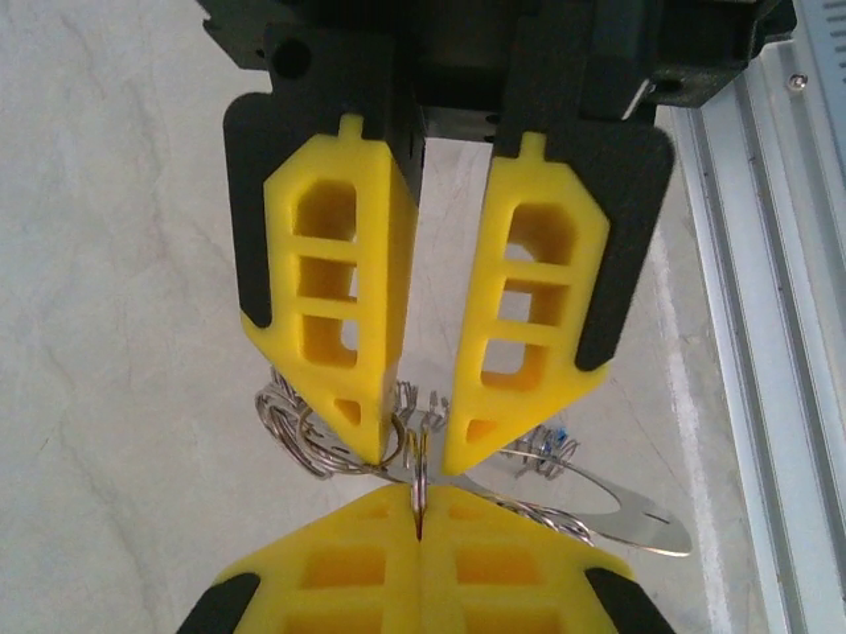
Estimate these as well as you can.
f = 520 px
Input: If the image centre were the origin and the x-axis pointed left, would the key at pixel (562, 435)'s x value be negative or positive?
Output: negative
Input: In a left-right flipped copy of this picture, which side would the rail at pixel (793, 263) be on relative to the key at pixel (562, 435), left or right?
Output: left
Input: Which side edge, right or left, could the rail at pixel (793, 263) reach only after the longer sideways trip?
Output: left
